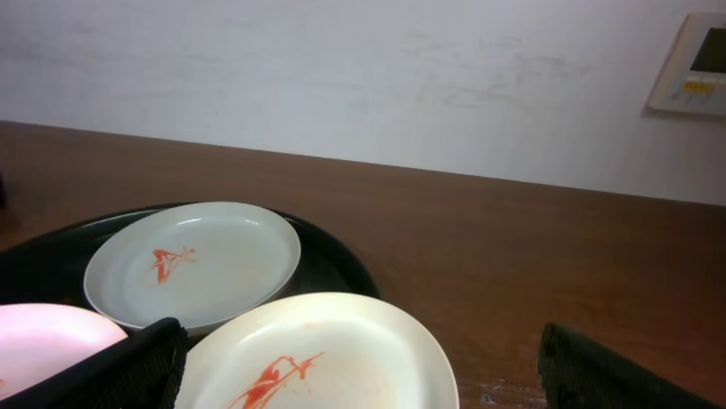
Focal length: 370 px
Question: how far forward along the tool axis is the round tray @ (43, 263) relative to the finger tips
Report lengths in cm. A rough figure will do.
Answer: 22 cm

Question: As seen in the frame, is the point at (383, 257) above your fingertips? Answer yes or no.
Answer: yes

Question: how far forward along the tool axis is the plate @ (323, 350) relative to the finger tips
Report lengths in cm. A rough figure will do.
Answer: 13 cm

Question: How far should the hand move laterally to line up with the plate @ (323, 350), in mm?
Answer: 27 mm to the left

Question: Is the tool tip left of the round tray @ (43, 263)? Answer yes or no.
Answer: no

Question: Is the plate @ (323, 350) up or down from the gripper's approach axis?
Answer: down

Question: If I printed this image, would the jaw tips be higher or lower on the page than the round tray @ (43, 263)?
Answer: lower

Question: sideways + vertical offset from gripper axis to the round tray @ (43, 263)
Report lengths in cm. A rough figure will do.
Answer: 30 cm to the left, 13 cm down

